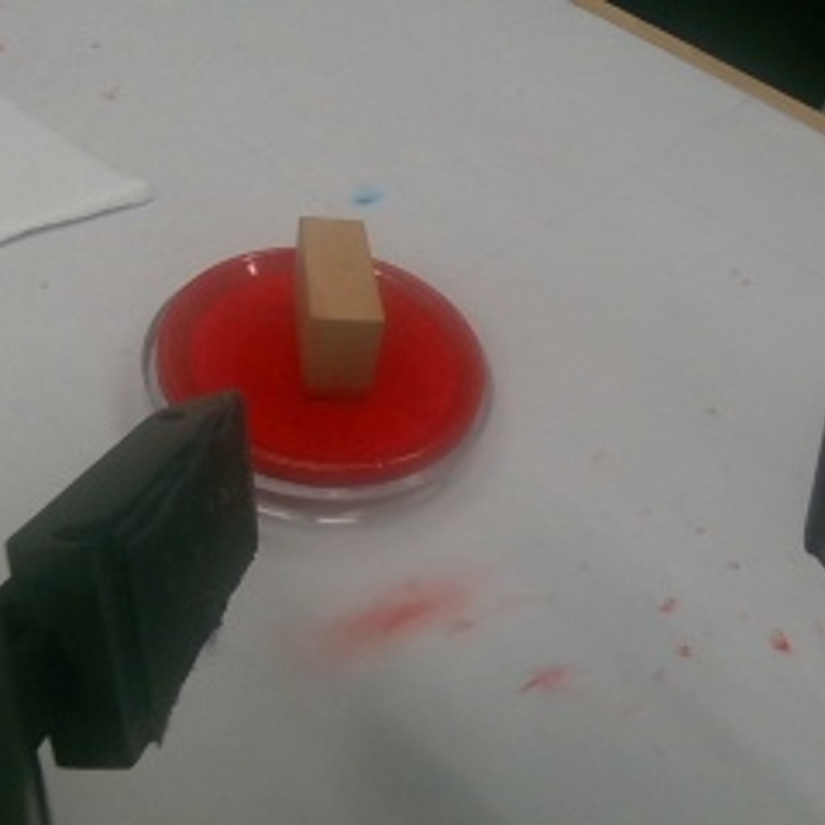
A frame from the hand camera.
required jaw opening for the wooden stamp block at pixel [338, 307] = 16 mm
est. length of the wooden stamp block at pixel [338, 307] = 39 mm
